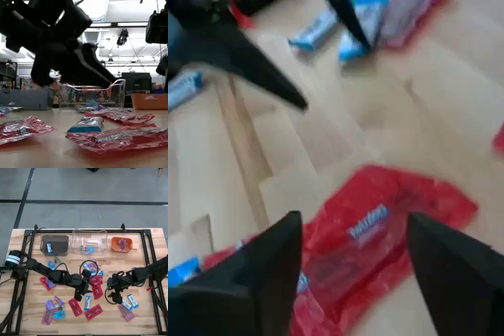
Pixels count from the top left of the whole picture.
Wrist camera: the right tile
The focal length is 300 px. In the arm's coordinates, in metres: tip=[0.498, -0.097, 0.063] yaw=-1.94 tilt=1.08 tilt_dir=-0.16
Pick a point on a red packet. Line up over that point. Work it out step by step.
Red packet: pixel (369, 229)
Spot straight below the gripper: (391, 278)
Offset right in the image ≈ -0.008 m
Offset up in the image ≈ 0.027 m
Image right, in the arm's axes = (cos(yaw), sin(yaw)) = (cos(-1.94), sin(-1.94)) = (-0.361, -0.933)
Image up, in the arm's axes = (-sin(yaw), cos(yaw)) = (0.933, -0.361)
Move = offset right × image right + offset up × image up = -0.008 × (-0.361, -0.933) + 0.027 × (0.933, -0.361) = (0.028, -0.002) m
Goal = tip + move = (0.498, -0.097) + (0.028, -0.002) = (0.526, -0.099) m
Length of the move = √(0.028² + (-0.002)²) = 0.028 m
Lined up before the move (within 0.02 m)? 0.028 ≥ 0.02, so no
